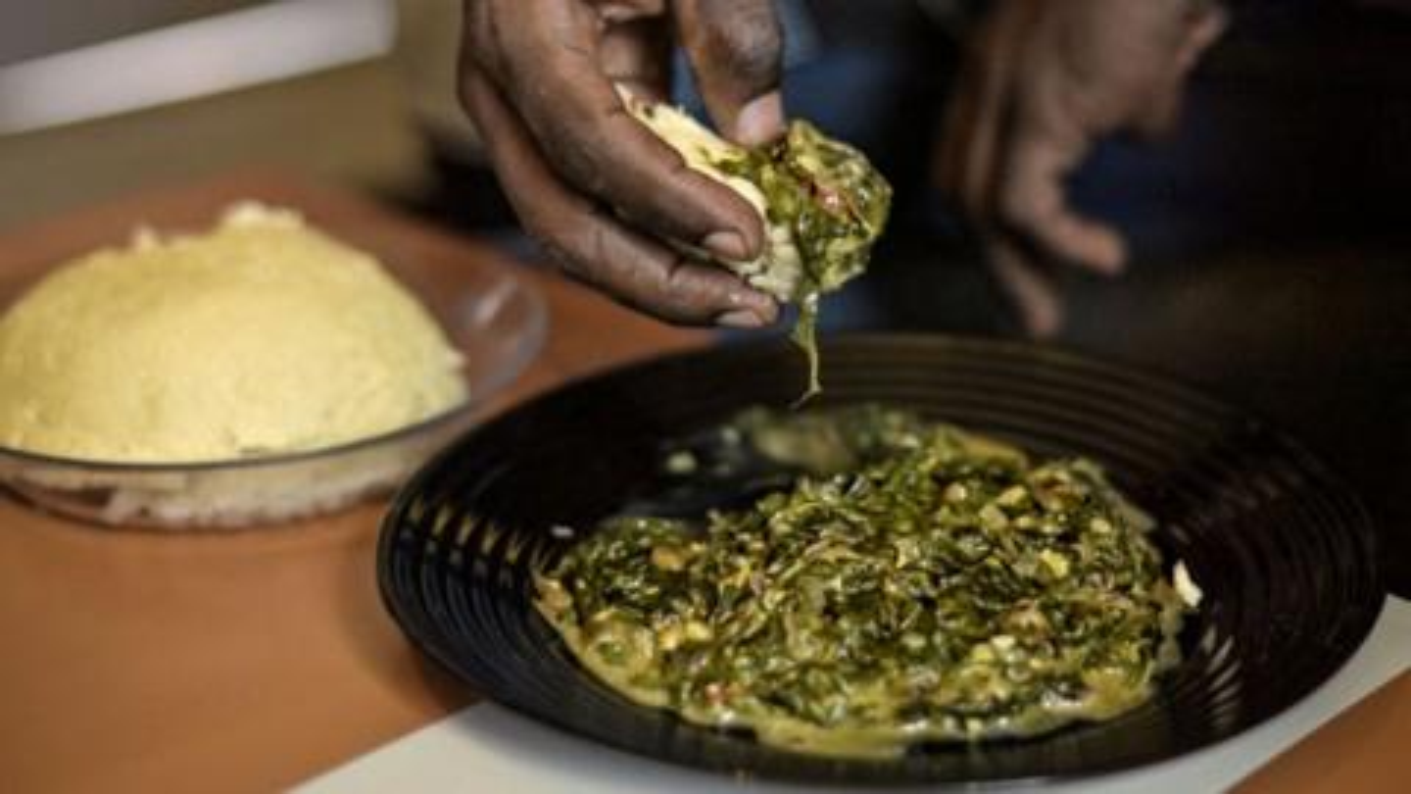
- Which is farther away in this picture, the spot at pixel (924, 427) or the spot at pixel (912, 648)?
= spot at pixel (924, 427)
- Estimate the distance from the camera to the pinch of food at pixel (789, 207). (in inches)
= 29.1
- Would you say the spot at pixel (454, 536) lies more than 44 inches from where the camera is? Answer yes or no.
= No.
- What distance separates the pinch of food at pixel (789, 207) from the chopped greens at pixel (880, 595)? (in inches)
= 4.0
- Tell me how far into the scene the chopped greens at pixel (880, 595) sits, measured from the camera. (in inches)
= 28.0
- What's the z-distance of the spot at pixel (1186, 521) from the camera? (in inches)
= 30.1
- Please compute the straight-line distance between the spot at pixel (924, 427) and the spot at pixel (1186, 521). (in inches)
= 3.4
